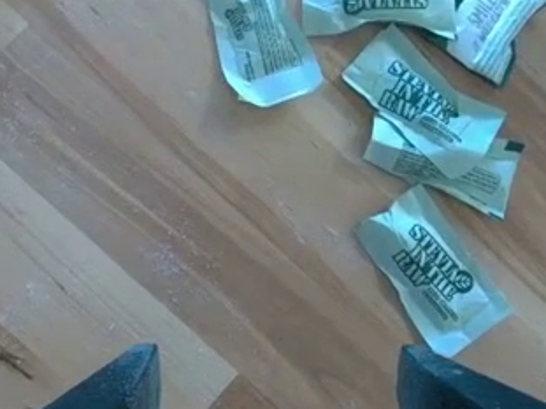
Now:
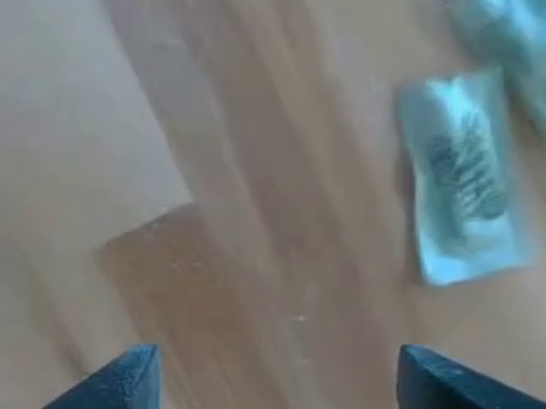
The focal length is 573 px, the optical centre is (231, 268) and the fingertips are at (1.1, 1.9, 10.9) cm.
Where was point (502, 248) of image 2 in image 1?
[486, 308]
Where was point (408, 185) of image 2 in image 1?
[392, 294]
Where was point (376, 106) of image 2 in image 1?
[342, 247]
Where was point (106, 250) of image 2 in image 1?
out of view
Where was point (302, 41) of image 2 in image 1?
[269, 226]
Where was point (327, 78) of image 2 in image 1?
[298, 241]
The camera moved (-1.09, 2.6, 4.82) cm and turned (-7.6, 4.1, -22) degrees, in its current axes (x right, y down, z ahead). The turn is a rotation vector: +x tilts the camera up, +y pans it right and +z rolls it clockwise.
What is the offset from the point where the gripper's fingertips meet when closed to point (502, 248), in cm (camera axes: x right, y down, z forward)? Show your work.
Same point in image 1: (486, 308)
Lens distortion: small
Corrected for the turn = (486, 308) rotated by (7.6, -4.1, 22) degrees = (419, 315)
Shift in x = 419 − 502 = -83 px
Pixels from centre = 419 − 231 = 188 px
Depth = (focal length × move right − pixels from centre × move ahead) ÷ shift = (573 × (-1.09) − 188 × 4.82) ÷ (-83) = (-624.57 − 906.16) ÷ (-83) = -1530.73 ÷ (-83) = 18.4 cm
Right of the camera = (x − centre x) × depth ÷ focal length = (502 − 231) × 18.4 ÷ 573 = 8.7 cm
Down from the camera = (y − centre y) × depth ÷ focal length = (248 − 268) × 18.4 ÷ 573 = -0.6 cm
From the fingertips = (right, down, depth) − fingertips = (8.7, -0.6, 18.4) − (1.1, 1.9, 10.9) = (7.6, -2.5, 7.5) cm
Between the fingers? no
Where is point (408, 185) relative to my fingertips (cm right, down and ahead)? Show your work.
Same point in image 1: (392, 294)
Lens distortion: small
Corrected for the turn = (392, 294) rotated by (7.6, -4.1, 22) degrees = (342, 270)
Shift in y = 270 − 185 = 85 px
Pixels from centre = 270 − 268 = 2 px
Depth = (focal length × move down − pixels from centre × move ahead) ÷ shift = (573 × 2.6 − 2 × 4.82) ÷ 85 = (1489.8 − 9.64) ÷ 85 = 1480.16 ÷ 85 = 17.4 cm
Right of the camera = (x − centre x) × depth ÷ focal length = (408 − 231) × 17.4 ÷ 573 = 5.4 cm
Down from the camera = (y − centre y) × depth ÷ focal length = (185 − 268) × 17.4 ÷ 573 = -2.5 cm
From the fingertips = (right, down, depth) − fingertips = (5.4, -2.5, 17.4) − (1.1, 1.9, 10.9) = (4.3, -4.4, 6.5) cm
Between the fingers? no
